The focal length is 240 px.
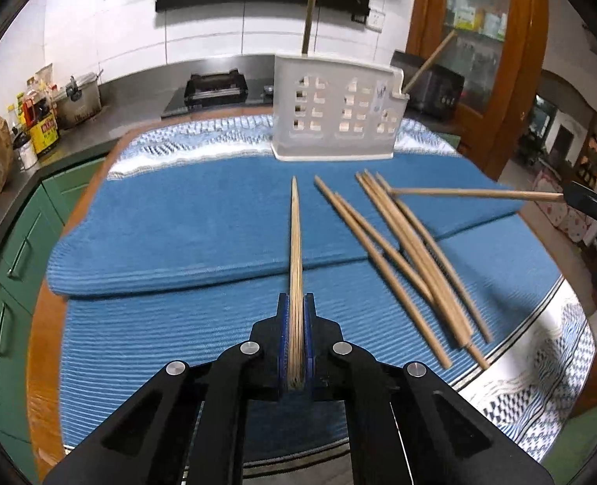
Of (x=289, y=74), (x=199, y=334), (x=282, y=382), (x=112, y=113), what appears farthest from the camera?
(x=112, y=113)

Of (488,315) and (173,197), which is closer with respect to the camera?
(488,315)

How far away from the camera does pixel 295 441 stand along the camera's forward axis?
0.113 metres

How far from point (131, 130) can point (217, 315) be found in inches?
20.67

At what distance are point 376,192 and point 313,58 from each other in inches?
6.84

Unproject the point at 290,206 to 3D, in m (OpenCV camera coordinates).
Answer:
(-0.008, -0.037, 0.245)

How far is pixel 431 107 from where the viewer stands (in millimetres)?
719

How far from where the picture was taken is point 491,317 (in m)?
0.178

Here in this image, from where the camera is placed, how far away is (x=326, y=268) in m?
0.206

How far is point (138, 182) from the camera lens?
0.850 ft

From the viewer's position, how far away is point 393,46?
2.856 feet

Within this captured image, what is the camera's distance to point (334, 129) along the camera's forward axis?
0.946 feet

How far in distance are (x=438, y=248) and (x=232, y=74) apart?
843 millimetres

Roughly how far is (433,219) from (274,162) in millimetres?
213

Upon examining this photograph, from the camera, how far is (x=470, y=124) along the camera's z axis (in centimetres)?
74.4

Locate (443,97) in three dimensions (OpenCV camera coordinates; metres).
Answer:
(0.558, -0.553, 0.677)

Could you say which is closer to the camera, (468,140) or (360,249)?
(360,249)

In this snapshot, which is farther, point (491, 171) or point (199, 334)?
point (491, 171)

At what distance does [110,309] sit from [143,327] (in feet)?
0.133

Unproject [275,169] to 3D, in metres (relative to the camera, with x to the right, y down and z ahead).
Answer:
(-0.029, -0.091, 0.292)

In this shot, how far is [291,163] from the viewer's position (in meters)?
0.305

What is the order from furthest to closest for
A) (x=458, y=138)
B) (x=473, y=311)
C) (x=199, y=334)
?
(x=458, y=138), (x=473, y=311), (x=199, y=334)

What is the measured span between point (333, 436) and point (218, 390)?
10.9 centimetres
